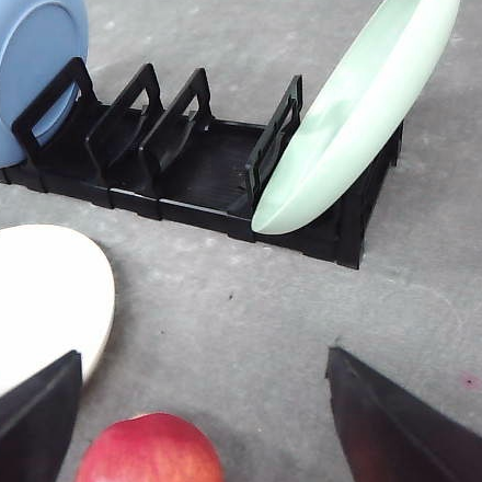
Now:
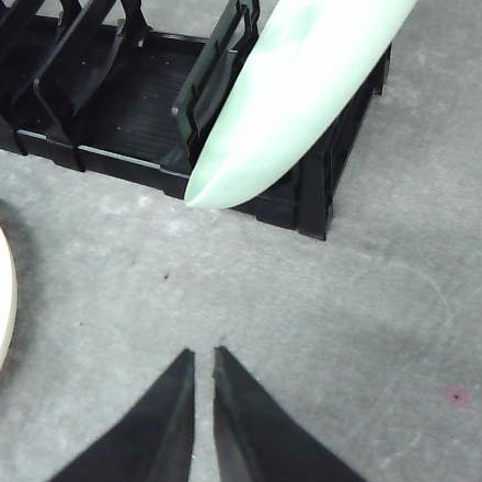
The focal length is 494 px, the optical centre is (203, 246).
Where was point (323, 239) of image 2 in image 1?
[357, 268]
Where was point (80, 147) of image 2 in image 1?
[161, 200]
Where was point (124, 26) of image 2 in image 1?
[196, 115]
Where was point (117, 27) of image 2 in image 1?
[189, 116]
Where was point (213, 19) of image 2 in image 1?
[261, 112]
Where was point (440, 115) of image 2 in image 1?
[443, 180]
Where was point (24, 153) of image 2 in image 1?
[112, 207]
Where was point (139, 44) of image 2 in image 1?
[205, 128]
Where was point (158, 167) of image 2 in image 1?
[225, 213]
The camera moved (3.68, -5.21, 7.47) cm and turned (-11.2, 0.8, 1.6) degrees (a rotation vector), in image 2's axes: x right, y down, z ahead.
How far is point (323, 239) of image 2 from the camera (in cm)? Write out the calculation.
Match in image 1: (357, 268)
Lens distortion: small
With the camera's turn undone = (357, 268) rotated by (11.2, -0.8, -1.6) degrees = (350, 167)
Parallax in y = 167 - 239 = -72 px
Pixels from centre = 167 - 246 = -79 px
Depth = (focal length * move down - pixels from centre * move ahead) / parallax = (494 * (-5.21) - (-79) * 7.47) / (-72) = (-2573.74 - (-590.13)) / (-72) = -1983.61 / (-72) = 27.6 cm
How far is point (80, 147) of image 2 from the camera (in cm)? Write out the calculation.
Match in image 1: (161, 200)
Lens distortion: small
With the camera's turn undone = (161, 200) rotated by (11.2, -0.8, -1.6) degrees = (150, 101)
Parallax in x = 150 - 80 = 70 px
Pixels from centre = 150 - 203 = -53 px
Depth = (focal length * move right - pixels from centre * move ahead) / parallax = (494 * 3.68 - (-53) * 7.47) / 70 = (1817.92 - (-395.91)) / 70 = 2213.83 / 70 = 31.6 cm
